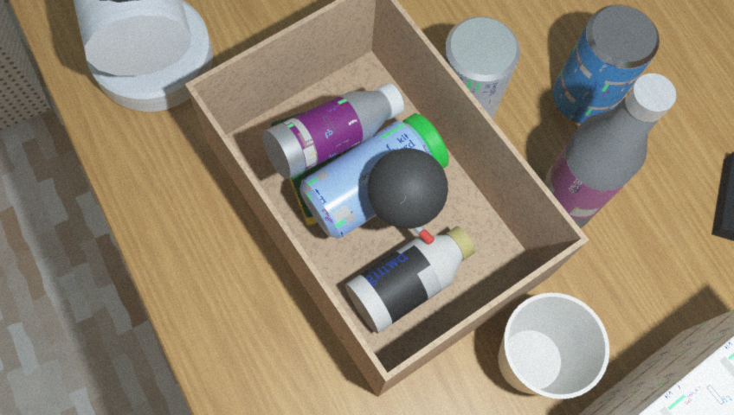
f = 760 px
What distance is the spot at (35, 259) from the camera at, in centimeters? Number only. Answer: 140.9
How far away does the can at (605, 61) sit from the point where this was shot, in centimeters? Number only. Answer: 67.3
Guess how far the ball at (407, 188) is from the lens. (Unit: centimeters) Number only. Answer: 59.5
is the jar at (351, 171) further away than 120 centimetres from cam
Answer yes or no. Answer: No
How far from the ball at (407, 188) is the cup at (554, 347), in centimeters? Number only. Answer: 22.8
how far away is the cup at (554, 347) from the camera in this shot
(Unit: centimeters) Number only. Answer: 70.2
